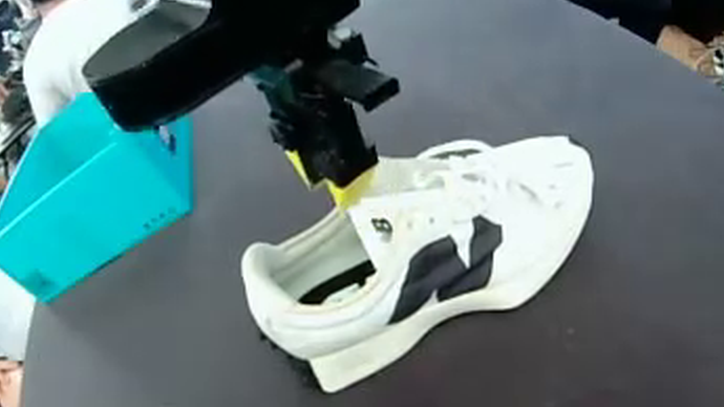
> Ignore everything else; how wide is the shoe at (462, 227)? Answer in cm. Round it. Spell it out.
Twelve centimetres.
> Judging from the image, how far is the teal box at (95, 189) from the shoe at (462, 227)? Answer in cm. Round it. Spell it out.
Forty-three centimetres.
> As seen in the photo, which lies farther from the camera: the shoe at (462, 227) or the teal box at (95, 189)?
The teal box.
